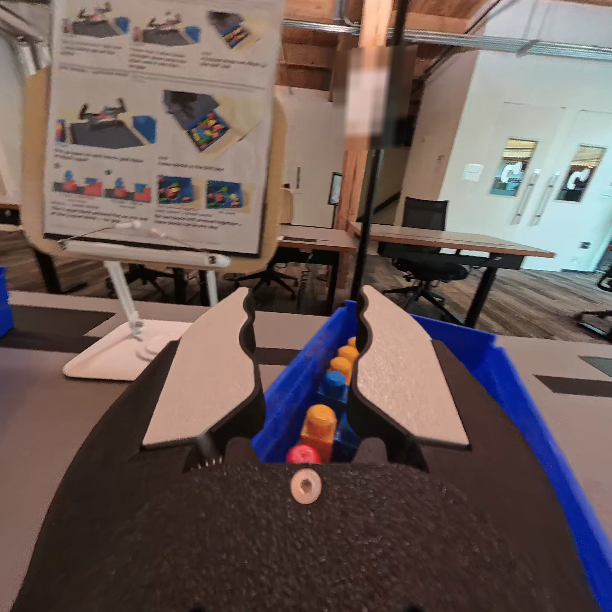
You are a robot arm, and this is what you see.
> does pixel (138, 287) sit closer to the lens than the orange block at (319, 427) does
Yes or no?
No
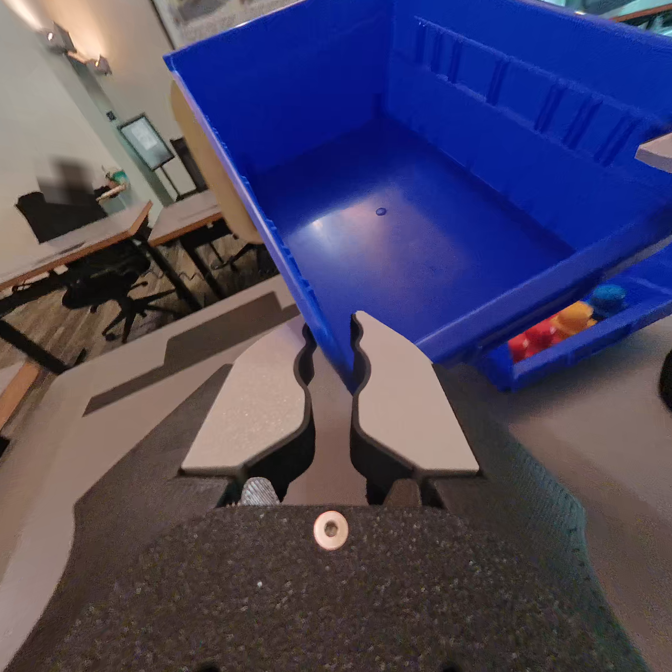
> does the empty blue bin at (400, 254) sit closer to the lens than the grey table at (563, 454) does
Yes or no?
Yes
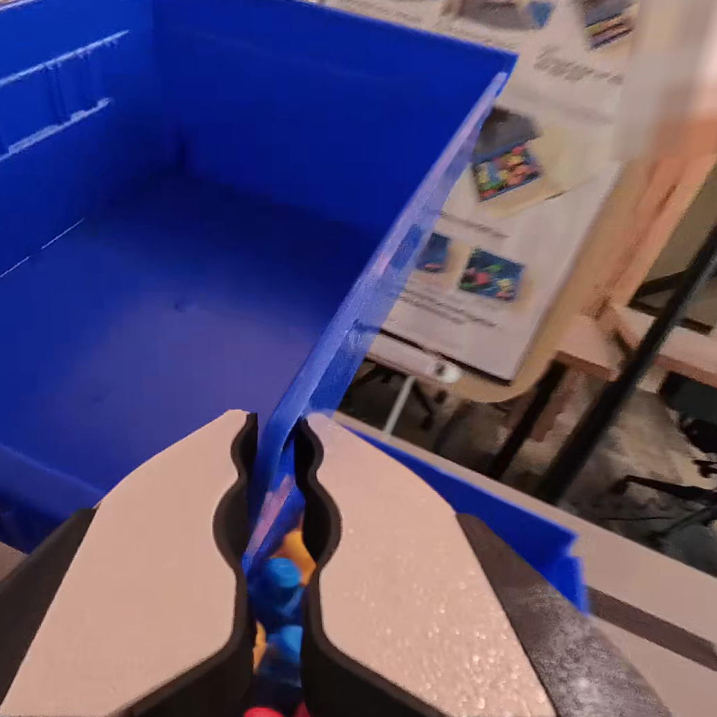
> does pixel (313, 69) sit closer to the lens than the empty bin at (118, 310) does
Yes or no?
No
